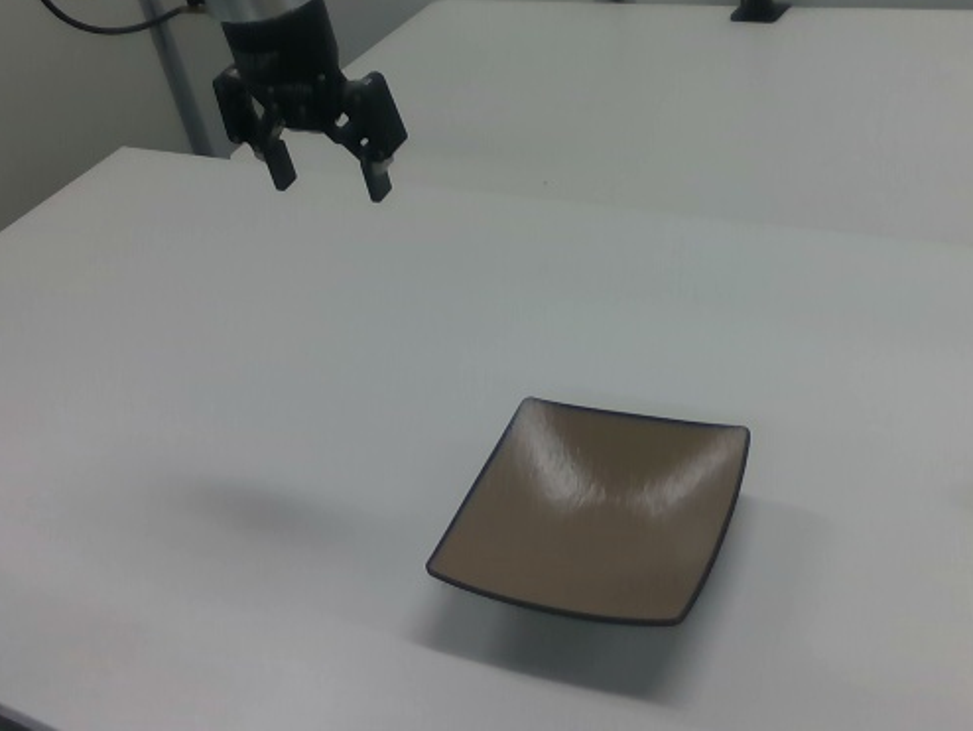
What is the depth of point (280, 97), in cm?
89.3
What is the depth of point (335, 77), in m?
0.87
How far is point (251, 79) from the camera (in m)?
0.86
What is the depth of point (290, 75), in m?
0.85
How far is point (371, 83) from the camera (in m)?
0.86
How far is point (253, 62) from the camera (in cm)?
84.4
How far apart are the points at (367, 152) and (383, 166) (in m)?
0.03
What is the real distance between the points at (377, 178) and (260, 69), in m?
0.12
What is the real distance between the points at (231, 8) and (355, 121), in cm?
13.0
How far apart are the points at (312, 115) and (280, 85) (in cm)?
3.7
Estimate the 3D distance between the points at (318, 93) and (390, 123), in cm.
5.7
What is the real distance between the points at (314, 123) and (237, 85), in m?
0.08
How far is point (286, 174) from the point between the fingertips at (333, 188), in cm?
4.5
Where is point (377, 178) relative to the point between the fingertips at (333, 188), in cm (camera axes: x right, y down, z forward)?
3.9, -0.5, -4.0
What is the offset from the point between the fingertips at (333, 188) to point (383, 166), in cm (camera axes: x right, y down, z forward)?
4.3, -1.4, -3.9
